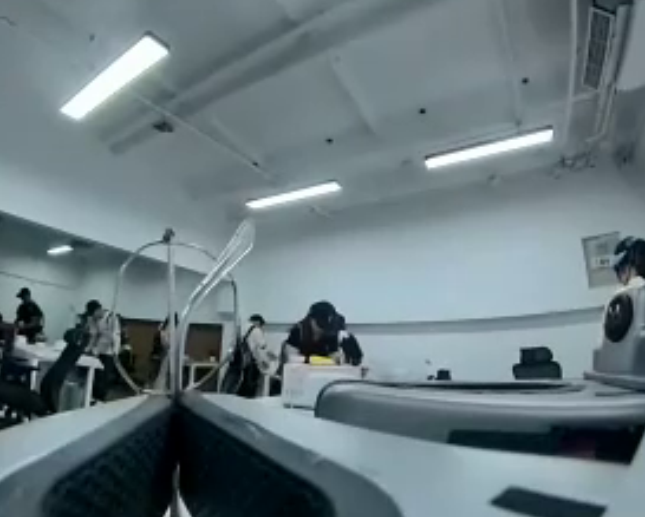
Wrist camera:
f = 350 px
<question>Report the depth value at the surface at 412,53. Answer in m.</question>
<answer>2.925 meters.</answer>
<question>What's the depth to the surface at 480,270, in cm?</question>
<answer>465.2 centimeters.</answer>
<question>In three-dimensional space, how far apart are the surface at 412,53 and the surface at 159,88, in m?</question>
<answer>2.356 meters.</answer>
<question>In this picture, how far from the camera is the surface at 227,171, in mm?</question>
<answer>4596 millimeters.</answer>
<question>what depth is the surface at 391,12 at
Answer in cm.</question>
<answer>238.2 centimeters.</answer>
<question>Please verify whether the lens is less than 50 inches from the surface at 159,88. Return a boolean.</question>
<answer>False</answer>
